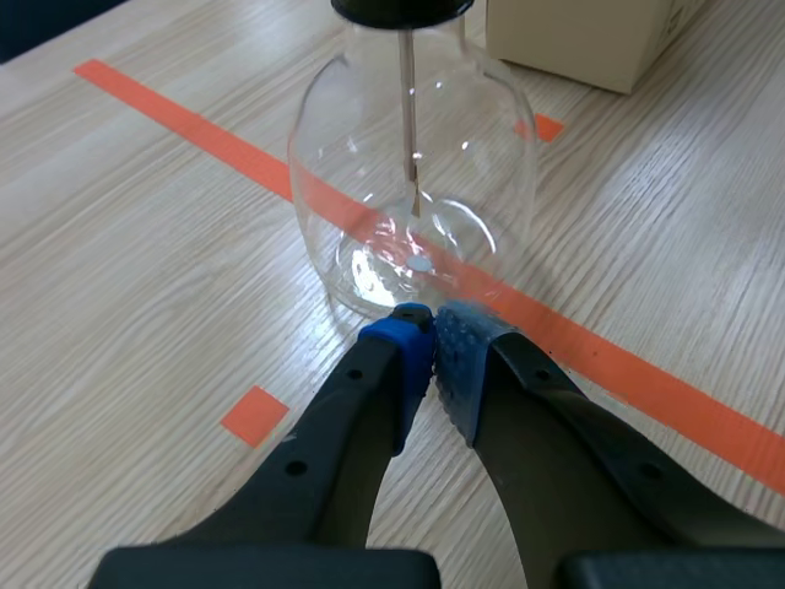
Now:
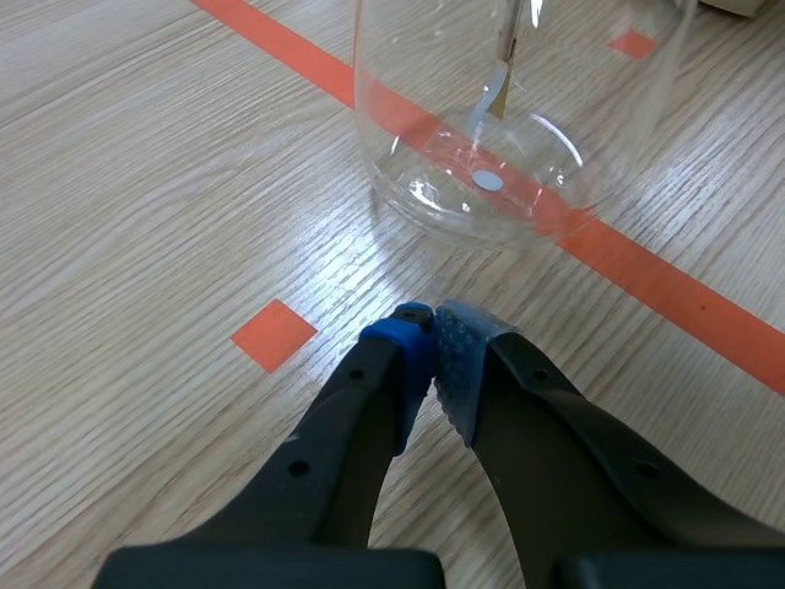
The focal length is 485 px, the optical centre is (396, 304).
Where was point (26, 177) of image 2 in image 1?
[40, 301]
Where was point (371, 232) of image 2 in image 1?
[327, 319]
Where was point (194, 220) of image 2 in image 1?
[182, 324]
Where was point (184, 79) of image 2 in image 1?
[163, 198]
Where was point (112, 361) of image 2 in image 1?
[126, 453]
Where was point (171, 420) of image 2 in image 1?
[178, 496]
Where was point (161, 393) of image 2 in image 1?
[168, 475]
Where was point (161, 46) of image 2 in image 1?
[141, 169]
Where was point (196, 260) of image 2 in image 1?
[187, 359]
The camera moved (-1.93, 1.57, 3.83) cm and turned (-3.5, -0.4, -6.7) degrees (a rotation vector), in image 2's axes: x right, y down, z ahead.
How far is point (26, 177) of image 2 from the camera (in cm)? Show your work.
Match in image 1: (40, 301)
Lens distortion: small
With the camera's turn undone = (40, 301) rotated by (3.5, 0.4, 6.7) degrees = (48, 230)
Parallax in y = 230 − 177 = 53 px
Pixels from centre = 230 − 304 = -74 px
Depth = (focal length × move down − pixels from centre × move ahead) ÷ parallax = (485 × 1.57 − (-74) × 3.83) ÷ 53 = (761.45 − (-283.42)) ÷ 53 = 1044.87 ÷ 53 = 19.7 cm
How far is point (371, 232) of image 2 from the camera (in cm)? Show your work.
Match in image 1: (327, 319)
Lens distortion: small
With the camera's turn undone = (327, 319) rotated by (3.5, 0.4, 6.7) degrees = (331, 281)
Parallax in y = 281 − 232 = 49 px
Pixels from centre = 281 − 304 = -23 px
Depth = (focal length × move down − pixels from centre × move ahead) ÷ parallax = (485 × 1.57 − (-23) × 3.83) ÷ 49 = (761.45 − (-88.09)) ÷ 49 = 849.54 ÷ 49 = 17.3 cm
